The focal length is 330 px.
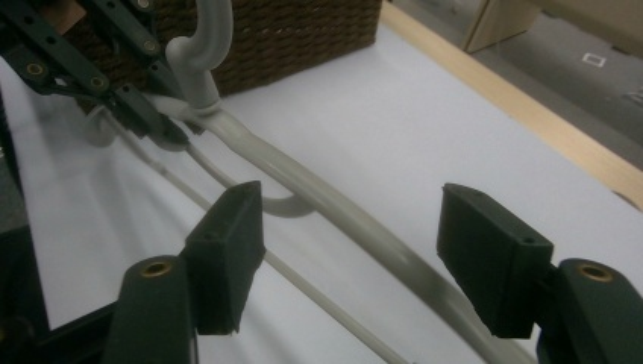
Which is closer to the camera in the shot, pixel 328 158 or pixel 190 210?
pixel 190 210

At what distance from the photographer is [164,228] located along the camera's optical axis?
0.927 feet

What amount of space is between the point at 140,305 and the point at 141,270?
0.011 metres

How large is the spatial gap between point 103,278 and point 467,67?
52.1 cm

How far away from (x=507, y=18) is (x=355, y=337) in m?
1.995

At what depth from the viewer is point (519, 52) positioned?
1785mm

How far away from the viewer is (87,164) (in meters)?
0.315

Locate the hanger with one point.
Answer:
(341, 205)

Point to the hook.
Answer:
(205, 46)

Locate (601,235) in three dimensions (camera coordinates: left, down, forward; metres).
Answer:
(-0.267, 0.051, 0.311)

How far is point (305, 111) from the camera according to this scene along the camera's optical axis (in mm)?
384

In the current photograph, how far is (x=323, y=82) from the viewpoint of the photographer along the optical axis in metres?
0.420

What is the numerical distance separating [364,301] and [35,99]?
0.407m

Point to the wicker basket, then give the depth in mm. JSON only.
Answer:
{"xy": [304, 29], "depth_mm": 387}

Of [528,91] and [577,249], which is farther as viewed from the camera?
[528,91]

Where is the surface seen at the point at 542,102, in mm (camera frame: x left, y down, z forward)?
(-1033, -372, 1530)

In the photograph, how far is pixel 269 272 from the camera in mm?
267

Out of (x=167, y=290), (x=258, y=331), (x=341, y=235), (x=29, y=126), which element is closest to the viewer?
(x=167, y=290)

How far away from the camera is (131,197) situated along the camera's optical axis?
29.8 centimetres

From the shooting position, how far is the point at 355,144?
0.359 meters
